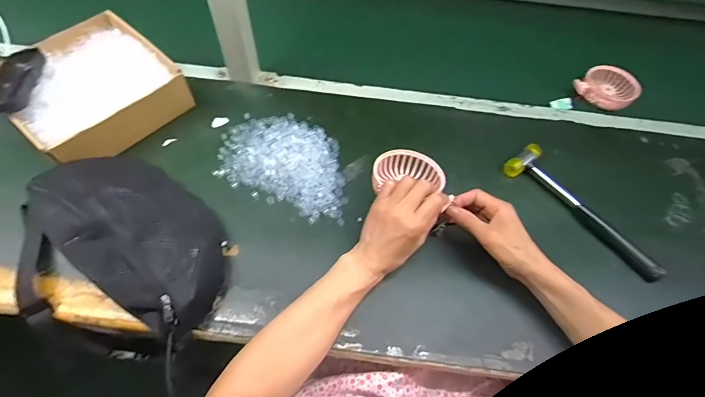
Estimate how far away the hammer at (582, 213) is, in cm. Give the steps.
Opposite edges: (520, 152), (652, 282)
True size across the view: about 26.6 cm
Size in the image = sqrt((652 - 520)^2 + (282 - 152)^2) = 185 px
Focal length: about 380 px
Depth = focal length * true size / size in the image = 380 * 26.6 / 185 = 54.6 cm
